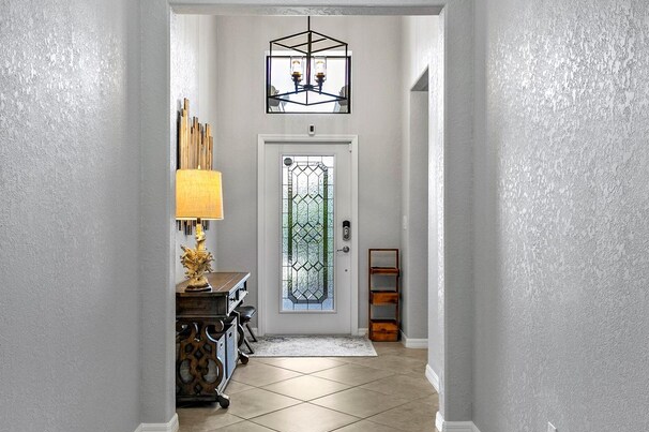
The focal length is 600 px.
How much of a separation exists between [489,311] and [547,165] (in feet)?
3.23

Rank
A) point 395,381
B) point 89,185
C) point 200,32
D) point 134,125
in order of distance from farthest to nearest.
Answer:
point 200,32 > point 395,381 > point 134,125 > point 89,185

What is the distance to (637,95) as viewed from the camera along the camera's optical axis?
1610 millimetres

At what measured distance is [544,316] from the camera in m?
2.24

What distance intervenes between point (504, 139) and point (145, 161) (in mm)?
1878

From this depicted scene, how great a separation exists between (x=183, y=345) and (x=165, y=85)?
164 centimetres

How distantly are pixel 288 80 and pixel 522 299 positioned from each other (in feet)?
14.4

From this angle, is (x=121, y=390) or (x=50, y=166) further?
(x=121, y=390)

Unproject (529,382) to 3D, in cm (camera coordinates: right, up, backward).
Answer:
(82, -66, -239)

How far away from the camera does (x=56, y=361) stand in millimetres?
2108

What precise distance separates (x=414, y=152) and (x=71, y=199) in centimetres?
388

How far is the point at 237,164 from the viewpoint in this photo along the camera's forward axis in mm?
6232

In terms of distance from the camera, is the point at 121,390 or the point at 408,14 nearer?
the point at 121,390

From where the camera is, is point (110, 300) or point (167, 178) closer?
point (110, 300)

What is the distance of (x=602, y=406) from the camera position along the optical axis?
179cm

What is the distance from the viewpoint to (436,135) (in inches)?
173

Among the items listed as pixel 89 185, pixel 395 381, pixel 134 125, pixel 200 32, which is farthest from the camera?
pixel 200 32

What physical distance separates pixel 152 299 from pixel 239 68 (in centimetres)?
359

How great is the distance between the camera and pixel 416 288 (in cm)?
558

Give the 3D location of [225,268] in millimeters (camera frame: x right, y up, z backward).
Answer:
(-1029, -545, -6201)

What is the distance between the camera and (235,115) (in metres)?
6.23

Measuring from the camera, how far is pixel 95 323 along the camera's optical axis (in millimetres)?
2524

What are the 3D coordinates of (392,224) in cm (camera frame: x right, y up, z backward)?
(71, -9, -625)
